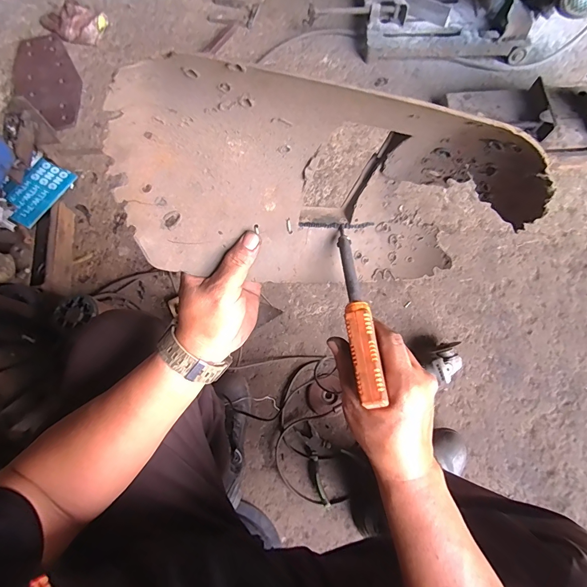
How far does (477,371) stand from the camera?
847 millimetres

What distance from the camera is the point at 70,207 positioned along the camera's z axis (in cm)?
97.1

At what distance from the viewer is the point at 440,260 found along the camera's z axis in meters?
0.36

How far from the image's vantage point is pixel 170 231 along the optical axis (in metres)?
0.30

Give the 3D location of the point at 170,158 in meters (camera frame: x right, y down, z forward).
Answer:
(-0.091, -0.100, 0.260)

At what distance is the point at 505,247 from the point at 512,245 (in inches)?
0.89

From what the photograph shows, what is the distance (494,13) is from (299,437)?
139.9cm

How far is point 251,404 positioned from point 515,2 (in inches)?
53.97

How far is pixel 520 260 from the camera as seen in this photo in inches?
36.75

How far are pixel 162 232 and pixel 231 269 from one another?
64mm

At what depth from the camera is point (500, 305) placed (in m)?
0.90

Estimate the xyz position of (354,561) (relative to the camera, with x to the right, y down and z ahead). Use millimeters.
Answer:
(80, 356, 467)

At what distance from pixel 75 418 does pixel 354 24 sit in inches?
55.60

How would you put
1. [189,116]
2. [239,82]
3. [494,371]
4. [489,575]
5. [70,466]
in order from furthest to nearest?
1. [494,371]
2. [70,466]
3. [489,575]
4. [189,116]
5. [239,82]

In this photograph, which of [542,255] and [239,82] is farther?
[542,255]

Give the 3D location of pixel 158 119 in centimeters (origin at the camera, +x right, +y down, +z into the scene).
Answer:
(-8.9, -11.5, 23.1)

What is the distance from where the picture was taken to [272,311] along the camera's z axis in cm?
89.2

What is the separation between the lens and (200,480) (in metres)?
0.46

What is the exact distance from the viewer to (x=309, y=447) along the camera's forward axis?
798 millimetres

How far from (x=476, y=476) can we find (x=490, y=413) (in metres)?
0.14

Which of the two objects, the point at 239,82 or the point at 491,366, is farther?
the point at 491,366

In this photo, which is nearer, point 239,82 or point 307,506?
point 239,82

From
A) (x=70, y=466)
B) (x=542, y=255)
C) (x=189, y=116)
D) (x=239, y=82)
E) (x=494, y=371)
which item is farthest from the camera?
(x=542, y=255)
